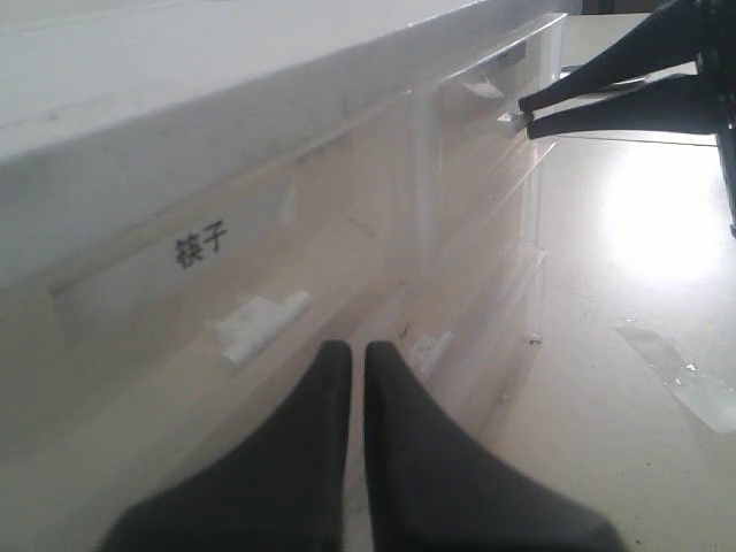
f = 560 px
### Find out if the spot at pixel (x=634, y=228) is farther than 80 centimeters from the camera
no

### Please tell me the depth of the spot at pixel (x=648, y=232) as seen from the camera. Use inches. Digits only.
19.4

